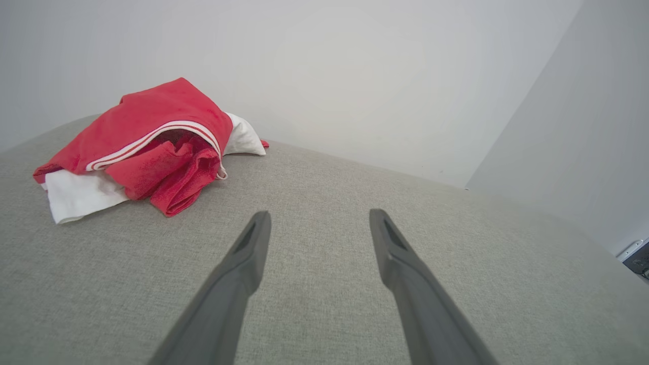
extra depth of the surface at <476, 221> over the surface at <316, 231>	107 millimeters
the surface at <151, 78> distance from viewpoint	582 millimeters
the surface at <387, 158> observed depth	730 millimeters
